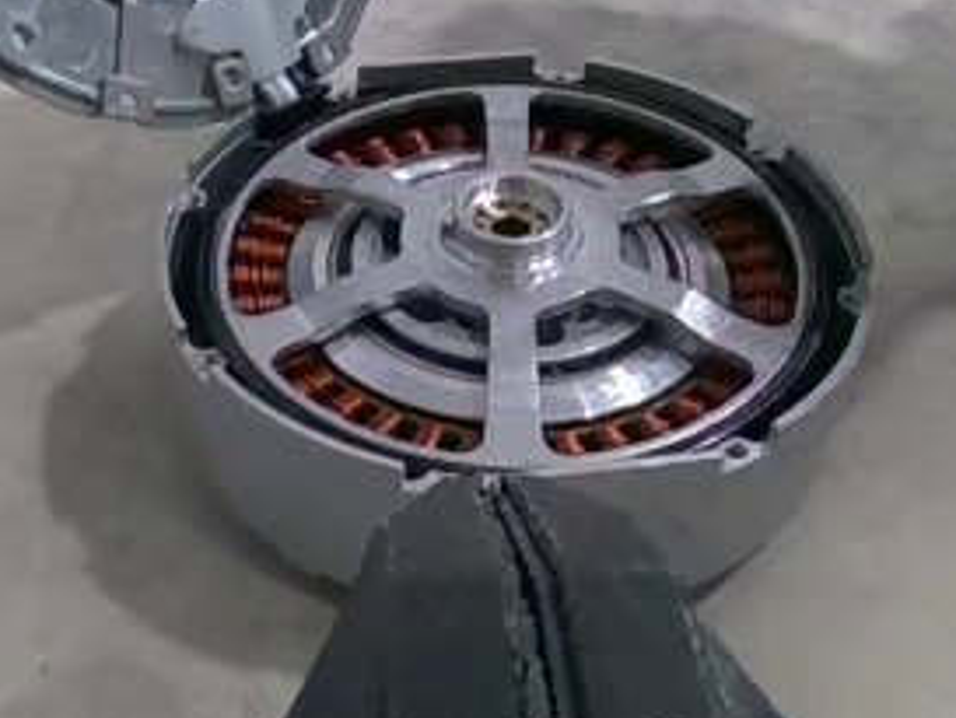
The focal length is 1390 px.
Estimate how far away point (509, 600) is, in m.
0.08
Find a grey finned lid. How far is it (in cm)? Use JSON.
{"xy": [169, 54], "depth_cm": 19.9}
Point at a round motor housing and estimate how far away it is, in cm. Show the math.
Pixel: (488, 264)
Edges: (172, 317), (862, 324)
Span in the image = √((862 − 172)² + (324 − 317)²) = 690 px
True span ≈ 8.9 cm
Distance = focal length × true span / span in the image = 1390 × 8.9 / 690 = 17.9 cm
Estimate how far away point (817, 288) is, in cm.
18.4
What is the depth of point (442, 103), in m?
0.21
